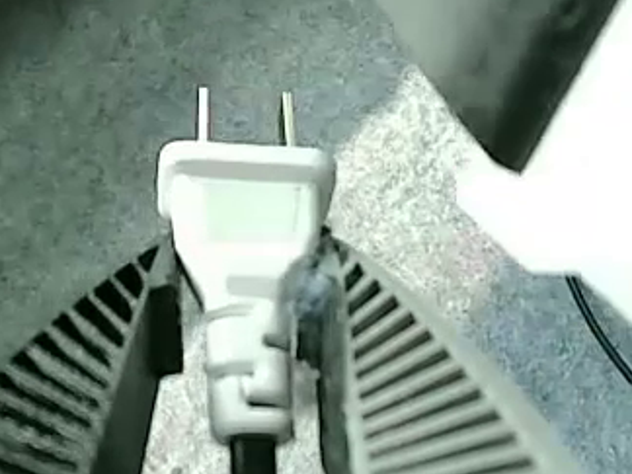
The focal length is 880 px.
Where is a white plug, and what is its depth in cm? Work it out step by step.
Pixel: (244, 207)
Endpoints: (227, 442), (248, 144)
Span in the image = √((248 − 227)² + (442 − 144)²) = 299 px
Physical span ≈ 4.4 cm
Depth = focal length × physical span / span in the image = 880 × 4.4 / 299 = 12.9 cm
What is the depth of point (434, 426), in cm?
9.1
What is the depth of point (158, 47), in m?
0.448
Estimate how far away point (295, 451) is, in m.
0.341
